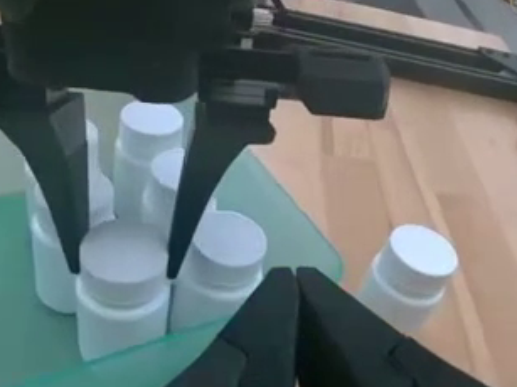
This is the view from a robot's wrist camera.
> Given a 0.06 m finger opening, is the round white cap at [418, 258] too wide? (yes/no)
No.
> Right or left? Which way must the round white cap at [418, 258] be moved for it to appear horizontally centred in the photo?
Left.
